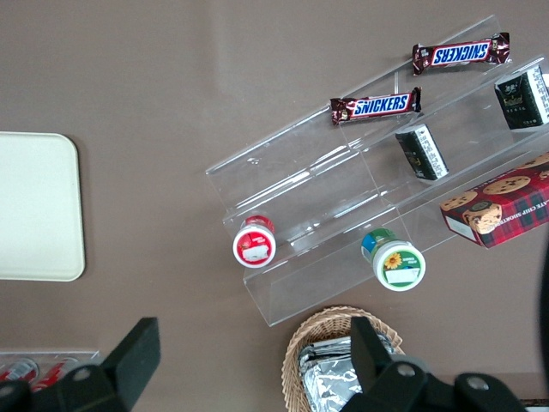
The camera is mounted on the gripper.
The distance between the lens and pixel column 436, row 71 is 537 millimeters.
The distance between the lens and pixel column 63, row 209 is 575 millimeters.
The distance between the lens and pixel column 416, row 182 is 561 millimeters.
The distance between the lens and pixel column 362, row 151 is 560 millimeters.
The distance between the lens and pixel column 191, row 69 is 538 millimeters.
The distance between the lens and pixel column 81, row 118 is 551 millimeters.
